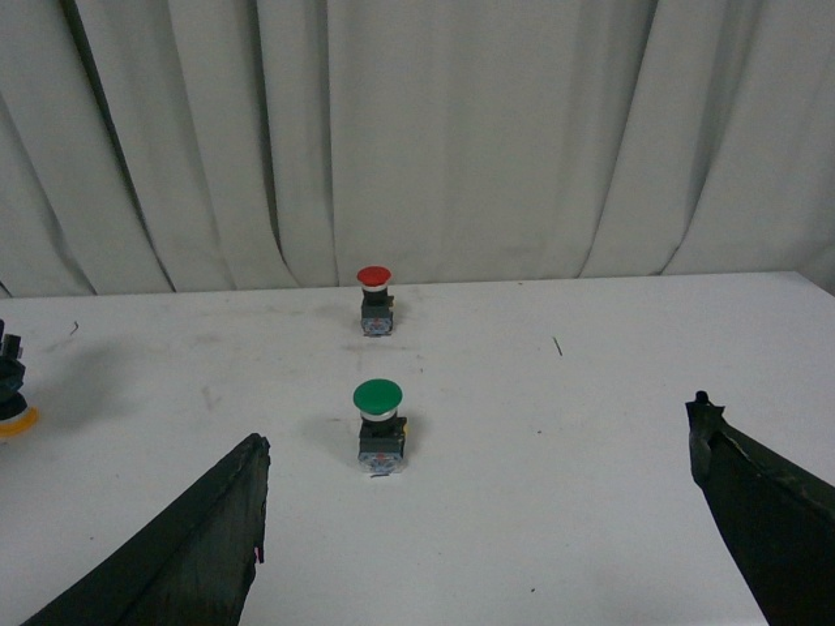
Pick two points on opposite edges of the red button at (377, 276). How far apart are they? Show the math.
Physical span ~ 3.8 cm
Endpoints: (356, 276), (390, 276)
Span in pixels = 390 - 356 = 34 px
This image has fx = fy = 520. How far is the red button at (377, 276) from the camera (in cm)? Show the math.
Depth = focal length * physical span / span in pixels = 520 * 3.8 / 34 = 58.1 cm
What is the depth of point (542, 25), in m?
0.541
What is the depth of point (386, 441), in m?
0.413
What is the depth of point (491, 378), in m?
0.544
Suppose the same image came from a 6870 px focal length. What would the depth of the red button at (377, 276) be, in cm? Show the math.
Depth = focal length * physical span / span in pixels = 6870 * 3.8 / 34 = 767.8 cm
